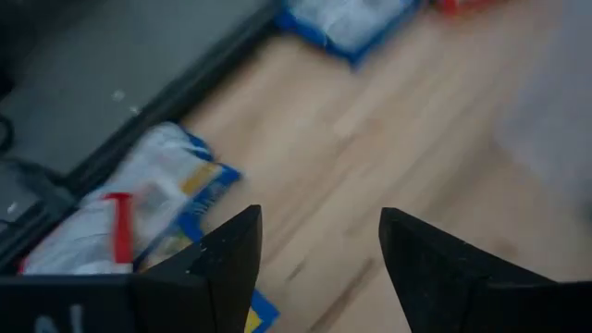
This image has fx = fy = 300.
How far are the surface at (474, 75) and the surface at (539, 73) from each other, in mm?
About 56 millimetres, straight-line.
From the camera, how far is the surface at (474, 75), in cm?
It's roughly 28.8 centimetres from the lens.
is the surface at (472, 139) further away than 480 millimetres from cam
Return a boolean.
false
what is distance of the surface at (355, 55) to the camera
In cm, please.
Its depth is about 30.4 centimetres.
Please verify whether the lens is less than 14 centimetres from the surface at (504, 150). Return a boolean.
false
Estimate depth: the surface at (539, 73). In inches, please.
Looks like 10.9 inches.
